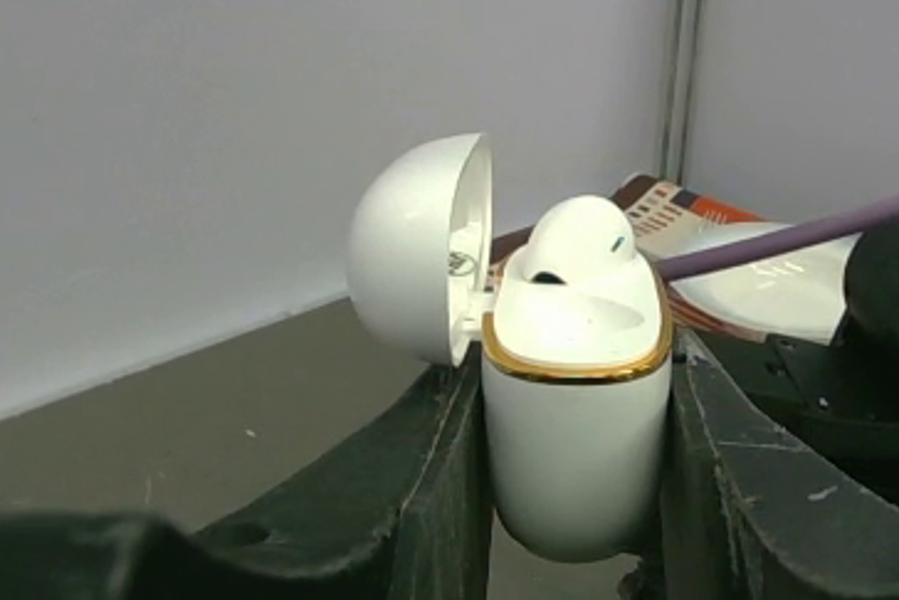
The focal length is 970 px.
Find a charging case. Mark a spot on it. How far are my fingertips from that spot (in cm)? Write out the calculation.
Where the fingertips would meet: at (577, 353), depth ≈ 14.9 cm
Charging case: at (576, 351), depth ≈ 10.6 cm
Ahead = object depth − fingertip depth = 10.6 − 14.9 = -4.3 cm
Right of the fingertips ≈ 0.0 cm
Down from the fingertips ≈ -0.6 cm
Distance = √(ahead² + right² + down²) = √((-4.3)² + 0.0² + (-0.6)²) = 4.3 cm
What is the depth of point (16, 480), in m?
0.586
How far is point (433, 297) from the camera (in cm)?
12.6
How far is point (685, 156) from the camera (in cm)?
111.1
